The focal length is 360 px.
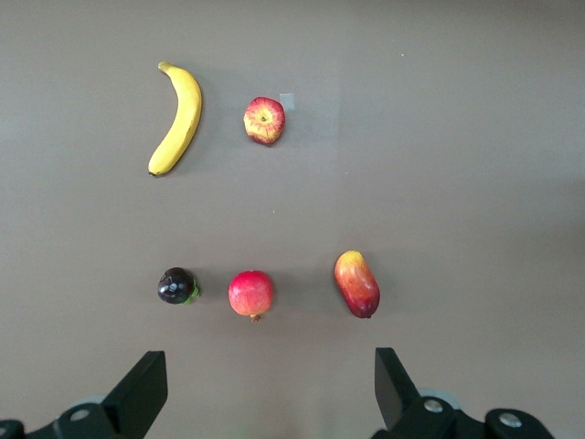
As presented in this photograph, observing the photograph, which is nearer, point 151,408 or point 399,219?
point 151,408

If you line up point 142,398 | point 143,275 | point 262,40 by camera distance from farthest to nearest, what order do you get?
1. point 143,275
2. point 262,40
3. point 142,398

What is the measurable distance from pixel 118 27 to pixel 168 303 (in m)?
0.484

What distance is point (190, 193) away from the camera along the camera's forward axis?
628 millimetres

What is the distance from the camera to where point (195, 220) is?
63.3cm

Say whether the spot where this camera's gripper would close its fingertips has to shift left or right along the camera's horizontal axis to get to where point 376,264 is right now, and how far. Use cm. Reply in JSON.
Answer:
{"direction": "right", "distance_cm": 15.8}

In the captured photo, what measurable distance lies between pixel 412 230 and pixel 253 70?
1.301ft

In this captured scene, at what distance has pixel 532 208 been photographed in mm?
637

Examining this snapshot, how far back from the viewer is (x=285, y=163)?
62.4 cm

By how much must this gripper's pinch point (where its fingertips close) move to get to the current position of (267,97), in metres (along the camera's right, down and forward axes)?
(-0.035, -0.264, 0.403)

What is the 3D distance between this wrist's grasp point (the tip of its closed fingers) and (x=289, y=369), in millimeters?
548

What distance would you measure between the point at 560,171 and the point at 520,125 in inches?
4.41

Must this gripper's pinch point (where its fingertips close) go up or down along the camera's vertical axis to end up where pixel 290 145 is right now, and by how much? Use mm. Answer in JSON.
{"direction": "up", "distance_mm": 198}

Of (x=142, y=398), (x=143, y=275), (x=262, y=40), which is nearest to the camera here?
(x=142, y=398)

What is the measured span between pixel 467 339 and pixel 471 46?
1.736 feet

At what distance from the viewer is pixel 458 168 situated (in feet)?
2.060

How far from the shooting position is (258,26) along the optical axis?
23.45 inches

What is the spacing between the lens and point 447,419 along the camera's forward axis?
99mm

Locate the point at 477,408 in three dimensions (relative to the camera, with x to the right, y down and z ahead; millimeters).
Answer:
(355, 360, 684)

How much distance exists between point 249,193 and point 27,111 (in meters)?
0.406

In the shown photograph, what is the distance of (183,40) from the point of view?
0.597 meters

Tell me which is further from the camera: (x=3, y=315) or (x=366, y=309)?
(x=3, y=315)

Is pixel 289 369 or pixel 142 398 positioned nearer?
pixel 142 398

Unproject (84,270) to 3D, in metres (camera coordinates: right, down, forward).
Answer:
(-0.385, 0.085, 0.642)

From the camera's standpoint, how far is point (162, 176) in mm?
624

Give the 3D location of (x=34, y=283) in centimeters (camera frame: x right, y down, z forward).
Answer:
(-47.8, 10.9, 64.3)

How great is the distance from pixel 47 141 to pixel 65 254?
0.202m
